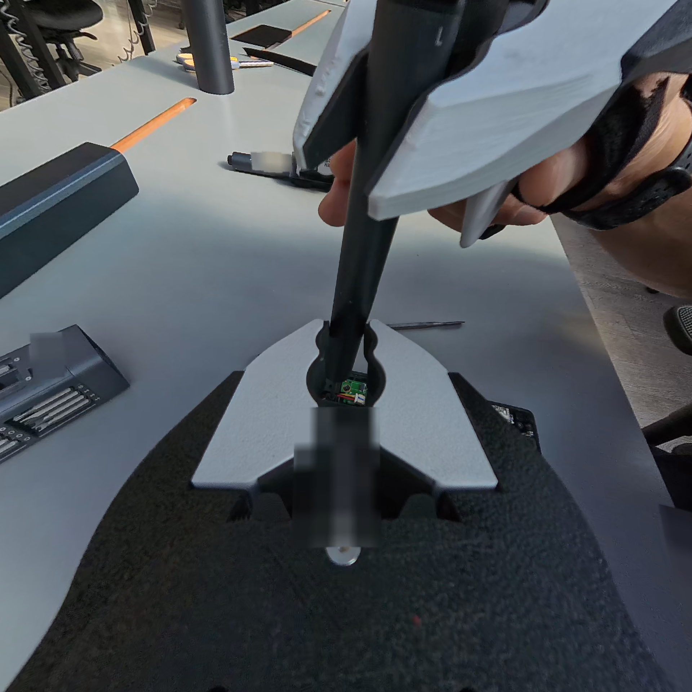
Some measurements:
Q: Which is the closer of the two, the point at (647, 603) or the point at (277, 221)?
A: point at (647, 603)
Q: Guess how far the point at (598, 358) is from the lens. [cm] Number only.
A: 27.9
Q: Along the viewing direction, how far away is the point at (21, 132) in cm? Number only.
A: 35.9
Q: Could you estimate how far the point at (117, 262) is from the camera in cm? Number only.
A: 26.4
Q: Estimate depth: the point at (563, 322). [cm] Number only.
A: 30.1
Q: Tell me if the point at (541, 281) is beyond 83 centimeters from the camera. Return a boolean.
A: False
